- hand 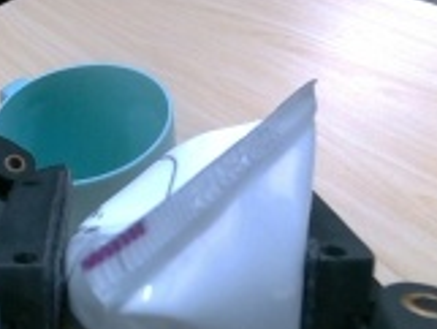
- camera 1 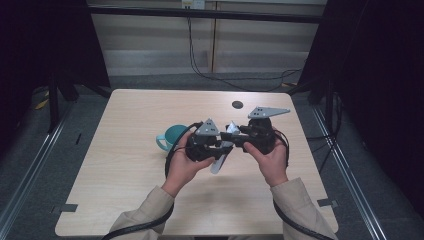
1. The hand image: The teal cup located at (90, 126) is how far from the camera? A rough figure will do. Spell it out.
three hundred eight millimetres
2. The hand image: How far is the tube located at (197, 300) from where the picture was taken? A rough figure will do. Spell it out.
seventy-three millimetres
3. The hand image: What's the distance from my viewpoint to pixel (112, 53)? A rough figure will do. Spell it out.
four hundred eighty-three millimetres
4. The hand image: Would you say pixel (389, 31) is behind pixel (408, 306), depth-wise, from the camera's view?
yes
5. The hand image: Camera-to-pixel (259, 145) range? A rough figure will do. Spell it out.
eighty-five millimetres
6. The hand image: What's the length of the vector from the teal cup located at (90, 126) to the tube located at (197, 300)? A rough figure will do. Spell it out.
two hundred forty-six millimetres
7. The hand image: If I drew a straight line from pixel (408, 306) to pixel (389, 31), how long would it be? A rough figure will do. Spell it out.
four hundred twenty-nine millimetres
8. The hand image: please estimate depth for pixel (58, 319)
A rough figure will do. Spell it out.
seventy-eight millimetres
